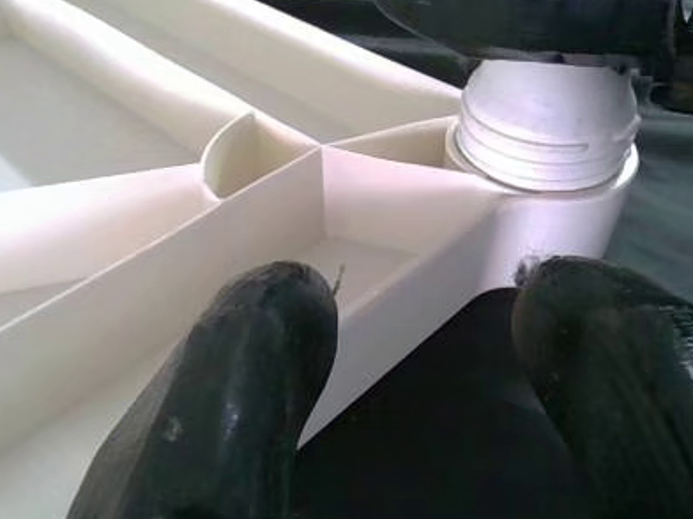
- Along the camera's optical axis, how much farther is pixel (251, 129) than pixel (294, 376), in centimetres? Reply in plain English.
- Relative to pixel (294, 376), pixel (251, 129) is further back by 13.3 cm.
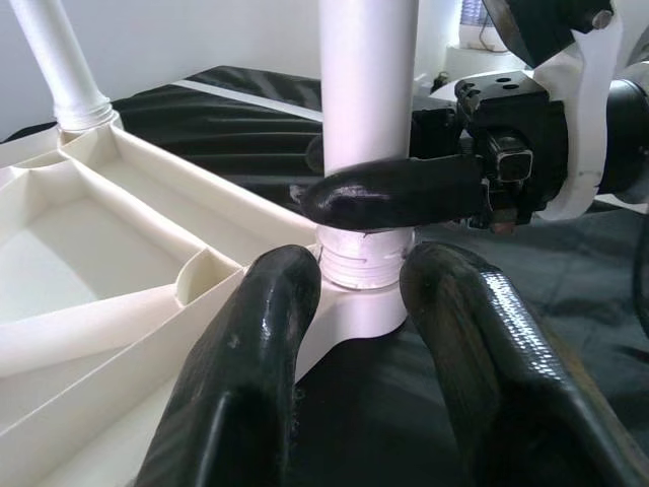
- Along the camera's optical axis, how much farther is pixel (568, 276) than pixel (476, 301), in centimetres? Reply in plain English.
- Relative to pixel (476, 301), pixel (568, 276) is further back by 18.5 cm.
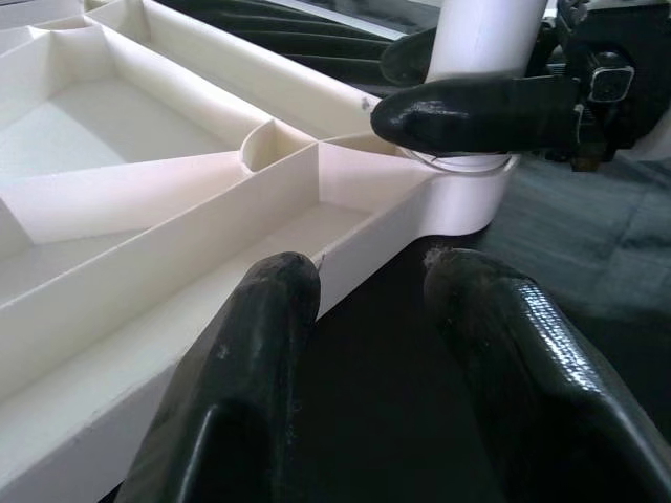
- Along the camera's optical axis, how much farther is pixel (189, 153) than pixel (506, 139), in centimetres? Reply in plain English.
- Relative to pixel (506, 139), pixel (189, 153) is further back by 7.8 cm.
